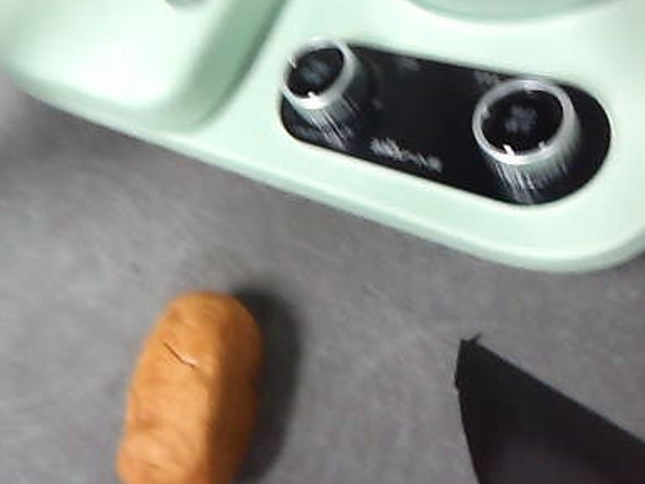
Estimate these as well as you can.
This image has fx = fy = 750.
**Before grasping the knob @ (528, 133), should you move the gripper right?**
Yes.

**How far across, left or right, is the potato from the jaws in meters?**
0.010 metres to the left.

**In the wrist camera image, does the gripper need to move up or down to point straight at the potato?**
Down.

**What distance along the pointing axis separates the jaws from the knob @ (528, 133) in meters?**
0.145 metres.

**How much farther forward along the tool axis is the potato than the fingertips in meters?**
0.153 metres.

